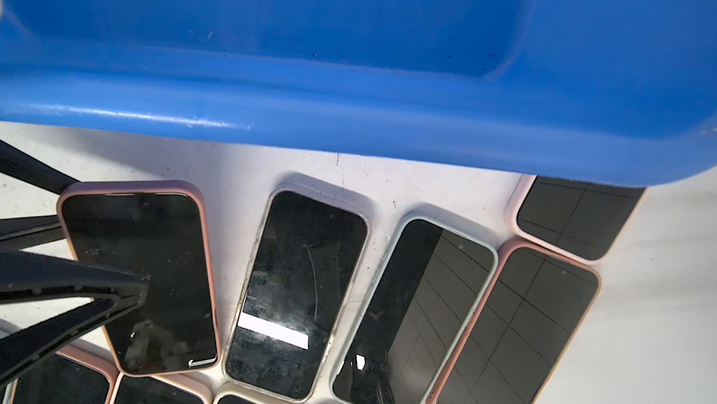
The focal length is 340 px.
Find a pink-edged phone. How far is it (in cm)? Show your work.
Pixel: (573, 216)
Edges: (507, 213), (623, 226)
Apparent size = √((623 − 507)² + (226 − 213)²) = 117 px
Physical size ≈ 7.9 cm
Depth = focal length × physical size ÷ apparent size = 340 × 7.9 ÷ 117 = 23.0 cm
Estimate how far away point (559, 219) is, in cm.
23.6
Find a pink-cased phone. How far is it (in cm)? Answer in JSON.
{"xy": [113, 188], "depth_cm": 17.0}
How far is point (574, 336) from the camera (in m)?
0.264
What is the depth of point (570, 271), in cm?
24.4
